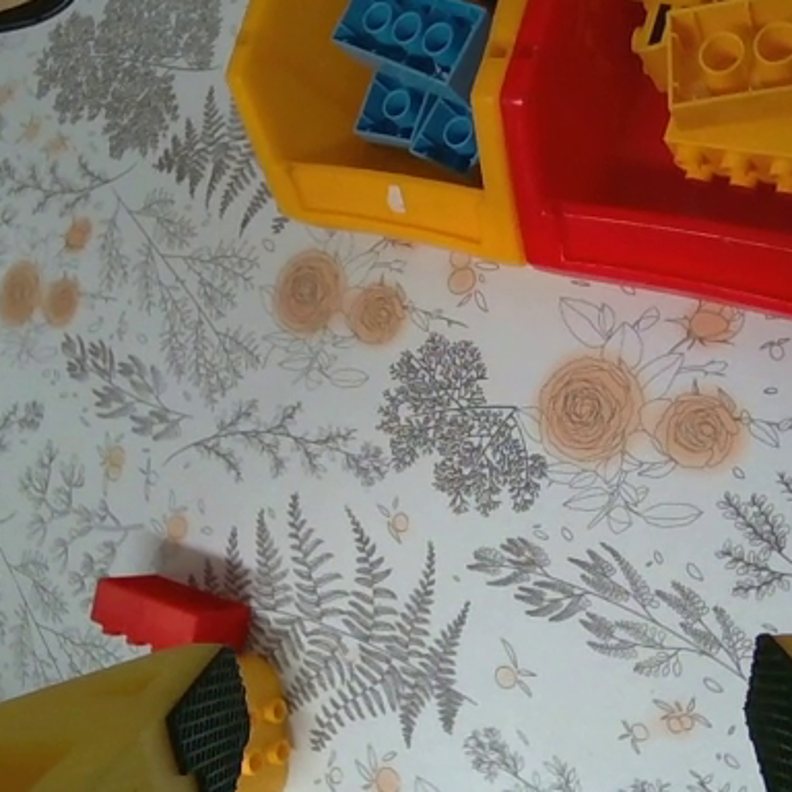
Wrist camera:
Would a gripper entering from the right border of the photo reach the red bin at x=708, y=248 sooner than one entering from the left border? yes
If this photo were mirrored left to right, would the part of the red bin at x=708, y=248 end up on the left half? yes
